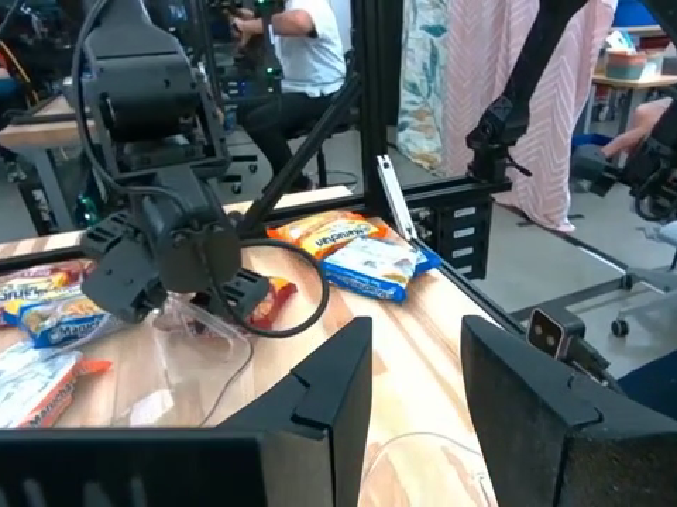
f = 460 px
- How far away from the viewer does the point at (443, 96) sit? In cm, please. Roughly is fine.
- ~364 centimeters.
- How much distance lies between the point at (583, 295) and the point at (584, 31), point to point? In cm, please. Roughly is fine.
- ~145 centimeters.
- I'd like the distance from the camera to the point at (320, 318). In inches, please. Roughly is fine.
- ~22 inches.
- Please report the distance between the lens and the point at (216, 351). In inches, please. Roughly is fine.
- ~20 inches.
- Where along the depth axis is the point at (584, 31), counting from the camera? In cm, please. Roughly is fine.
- ~240 centimeters.
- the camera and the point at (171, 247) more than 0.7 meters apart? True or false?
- False.
